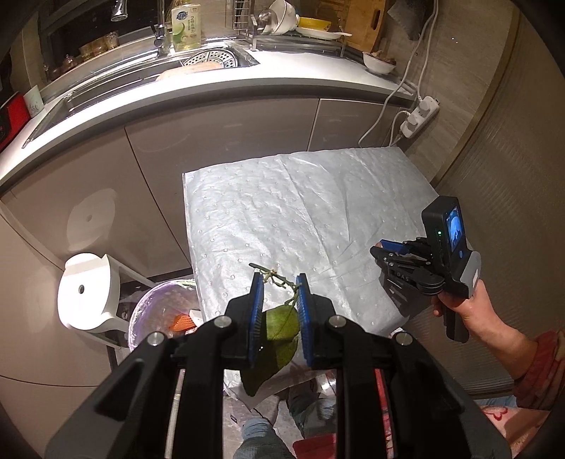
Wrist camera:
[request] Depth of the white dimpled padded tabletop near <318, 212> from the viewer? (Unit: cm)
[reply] 38 centimetres.
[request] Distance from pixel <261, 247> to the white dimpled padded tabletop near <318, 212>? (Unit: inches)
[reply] 5 inches.
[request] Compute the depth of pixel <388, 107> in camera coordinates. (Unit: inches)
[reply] 20 inches.
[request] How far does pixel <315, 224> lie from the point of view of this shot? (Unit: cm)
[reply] 36 centimetres.
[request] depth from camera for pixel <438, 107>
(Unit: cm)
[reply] 42 centimetres.
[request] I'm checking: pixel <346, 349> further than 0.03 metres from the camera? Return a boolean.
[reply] True
